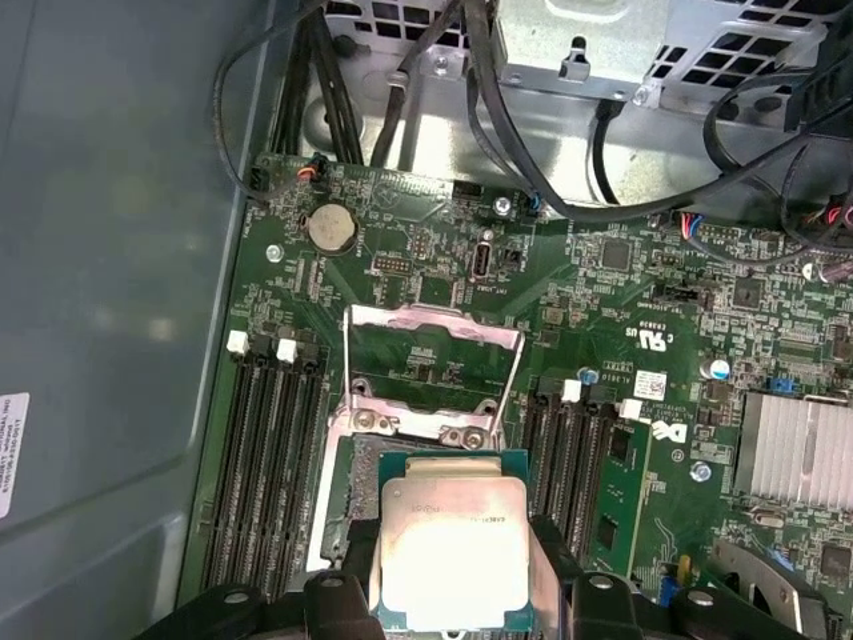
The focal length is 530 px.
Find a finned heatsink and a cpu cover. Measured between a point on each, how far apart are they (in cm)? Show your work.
Finned heatsink: pixel (791, 447), depth ≈ 21.3 cm
Cpu cover: pixel (431, 315), depth ≈ 22.1 cm
Difference across the image ≈ 15.6 cm
Depth difference = 22.1 - 21.3 = 0.8 cm
Straight-line distance = sqrt(difference across the image^2 + depth difference^2) = sqrt(15.6^2 + 0.8^2) = 15.6 cm
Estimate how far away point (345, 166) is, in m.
0.232
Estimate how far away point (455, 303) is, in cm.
22.7
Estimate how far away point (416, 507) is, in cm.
15.2
